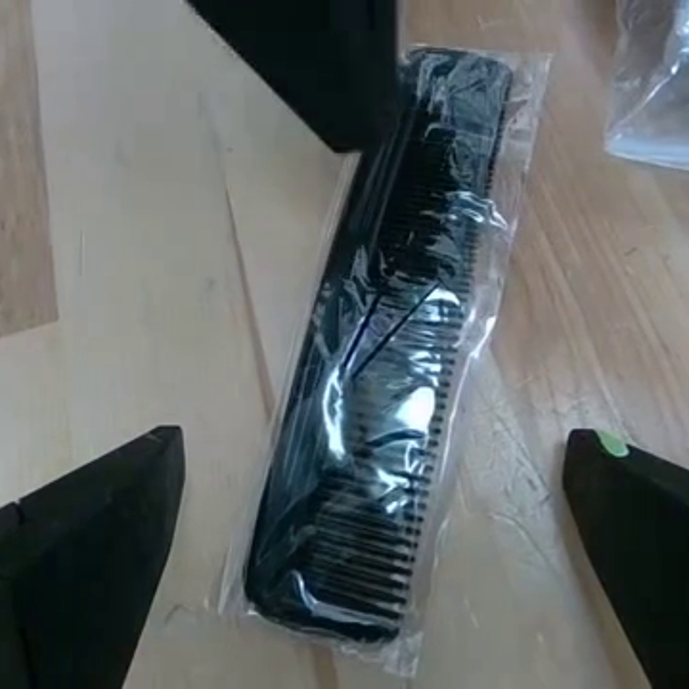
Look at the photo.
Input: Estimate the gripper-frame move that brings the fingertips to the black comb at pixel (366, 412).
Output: 0.1 centimetres left, 0.2 centimetres up, 1.2 centimetres forward
